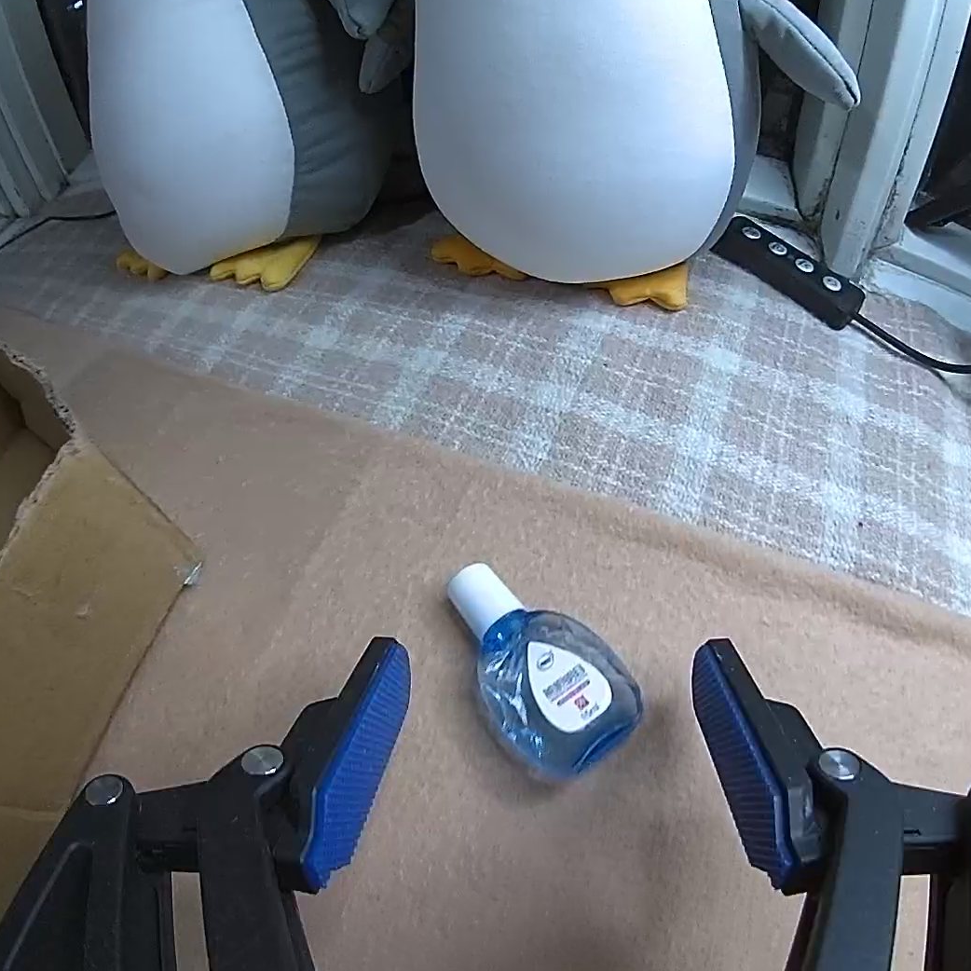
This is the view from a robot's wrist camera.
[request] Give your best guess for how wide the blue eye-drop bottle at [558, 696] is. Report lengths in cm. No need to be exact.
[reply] Something like 3cm.
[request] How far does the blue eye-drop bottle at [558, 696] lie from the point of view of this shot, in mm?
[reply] Roughly 119mm.
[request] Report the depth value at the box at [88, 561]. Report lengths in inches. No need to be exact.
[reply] 4in, roughly.
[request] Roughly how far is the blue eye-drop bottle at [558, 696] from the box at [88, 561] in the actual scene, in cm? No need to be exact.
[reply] Just about 12cm.
